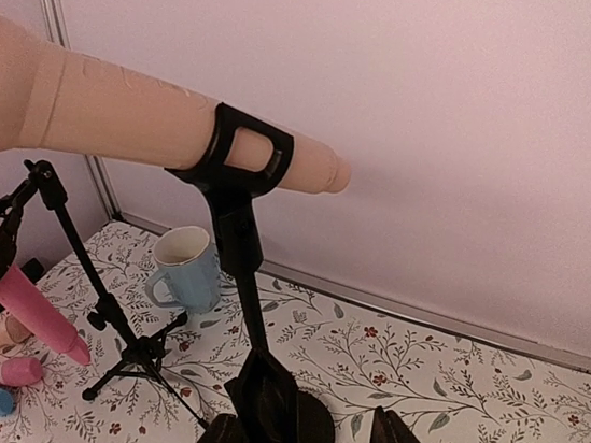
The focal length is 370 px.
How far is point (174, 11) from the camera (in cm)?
41.6
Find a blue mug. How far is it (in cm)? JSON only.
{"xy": [181, 265], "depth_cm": 43.9}
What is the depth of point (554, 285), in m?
0.381
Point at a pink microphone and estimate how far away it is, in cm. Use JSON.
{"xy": [15, 293], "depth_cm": 22.7}
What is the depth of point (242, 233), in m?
0.180
